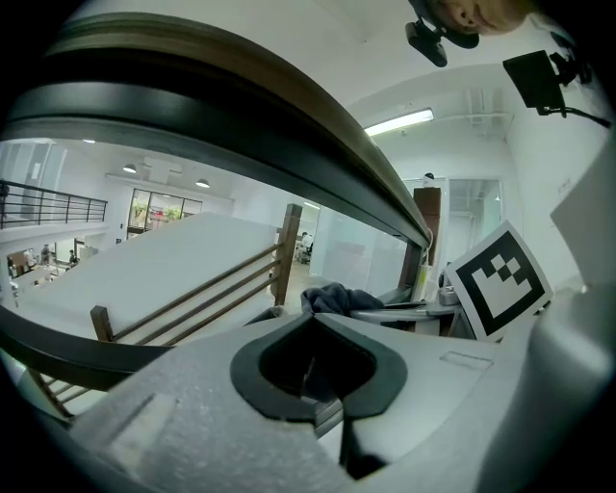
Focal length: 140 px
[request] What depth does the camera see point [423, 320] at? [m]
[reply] 0.102 metres
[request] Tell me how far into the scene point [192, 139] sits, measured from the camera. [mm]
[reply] 67 millimetres
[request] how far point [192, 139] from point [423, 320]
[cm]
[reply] 22.4 centimetres
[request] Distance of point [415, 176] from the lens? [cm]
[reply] 221.6 centimetres
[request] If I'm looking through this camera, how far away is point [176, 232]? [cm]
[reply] 102.9 centimetres
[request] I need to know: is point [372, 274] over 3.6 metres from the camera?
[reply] no
